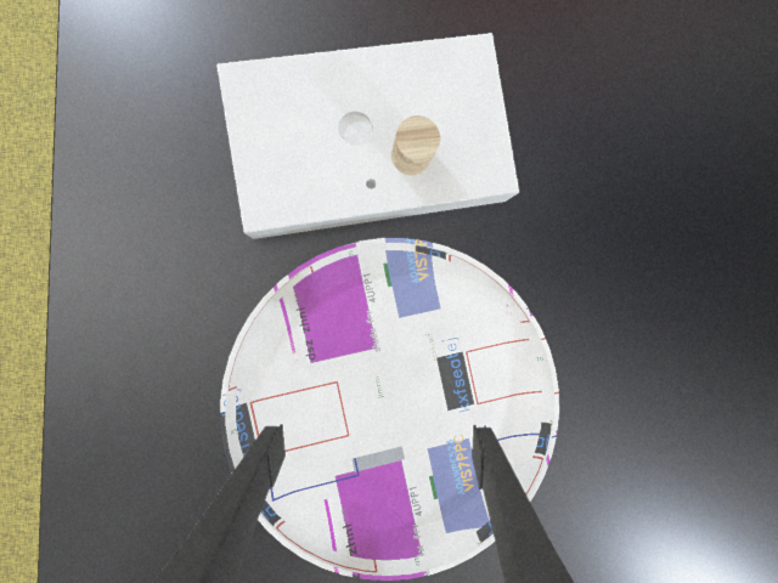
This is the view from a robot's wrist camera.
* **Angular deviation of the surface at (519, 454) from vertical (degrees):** 64
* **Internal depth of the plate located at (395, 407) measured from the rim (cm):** 1.4
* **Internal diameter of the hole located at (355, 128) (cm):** 1.7
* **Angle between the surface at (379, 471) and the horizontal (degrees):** 0
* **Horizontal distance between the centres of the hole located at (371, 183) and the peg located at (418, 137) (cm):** 2.4
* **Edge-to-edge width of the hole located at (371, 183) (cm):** 0.5
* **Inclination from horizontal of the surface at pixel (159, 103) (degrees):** 0
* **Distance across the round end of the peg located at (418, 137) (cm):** 2.0
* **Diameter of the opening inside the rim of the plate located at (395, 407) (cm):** 15.9
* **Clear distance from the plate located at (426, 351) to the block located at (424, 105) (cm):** 1.2
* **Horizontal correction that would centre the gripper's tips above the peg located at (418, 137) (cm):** 12.9
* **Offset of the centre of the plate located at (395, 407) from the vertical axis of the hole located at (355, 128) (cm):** 13.5
